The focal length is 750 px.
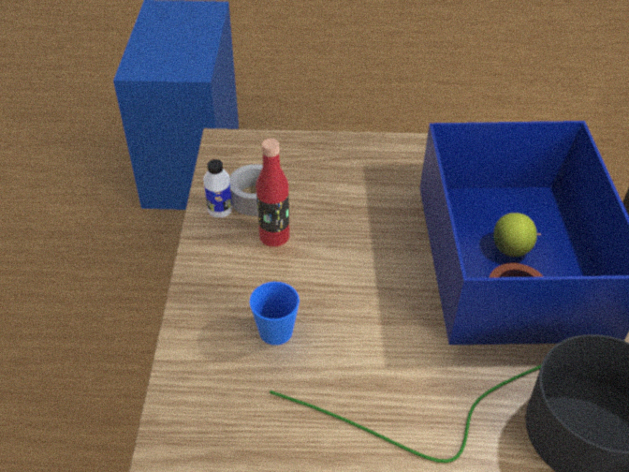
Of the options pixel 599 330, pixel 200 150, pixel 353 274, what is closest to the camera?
pixel 599 330

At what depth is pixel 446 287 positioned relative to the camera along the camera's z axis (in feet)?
4.294

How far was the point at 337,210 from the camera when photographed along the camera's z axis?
1.521m

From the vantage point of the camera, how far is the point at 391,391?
4.019 feet

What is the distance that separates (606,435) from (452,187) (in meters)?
0.591

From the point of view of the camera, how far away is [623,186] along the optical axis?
2752 millimetres

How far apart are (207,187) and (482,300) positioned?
22.63 inches

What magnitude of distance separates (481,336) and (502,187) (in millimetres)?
412

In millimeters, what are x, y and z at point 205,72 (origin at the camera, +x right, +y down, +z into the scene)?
(-335, -502, 2285)

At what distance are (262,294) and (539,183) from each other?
658 millimetres

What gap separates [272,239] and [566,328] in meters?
0.551

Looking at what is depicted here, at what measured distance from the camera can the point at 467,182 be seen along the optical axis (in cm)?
155.3

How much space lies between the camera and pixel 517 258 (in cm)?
143.0

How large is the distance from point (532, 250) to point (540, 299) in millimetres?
254

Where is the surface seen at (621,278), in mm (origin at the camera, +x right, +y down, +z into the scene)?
(478, 66, 1176)

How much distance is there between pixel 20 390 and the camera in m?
2.127

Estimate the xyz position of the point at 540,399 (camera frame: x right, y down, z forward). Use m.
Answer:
(0.331, 0.239, 1.102)

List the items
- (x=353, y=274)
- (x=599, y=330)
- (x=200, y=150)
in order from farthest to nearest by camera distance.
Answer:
(x=200, y=150) → (x=353, y=274) → (x=599, y=330)

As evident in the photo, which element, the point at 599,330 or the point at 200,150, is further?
the point at 200,150

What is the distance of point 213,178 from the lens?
1.439 metres

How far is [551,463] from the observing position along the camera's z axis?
1.128m
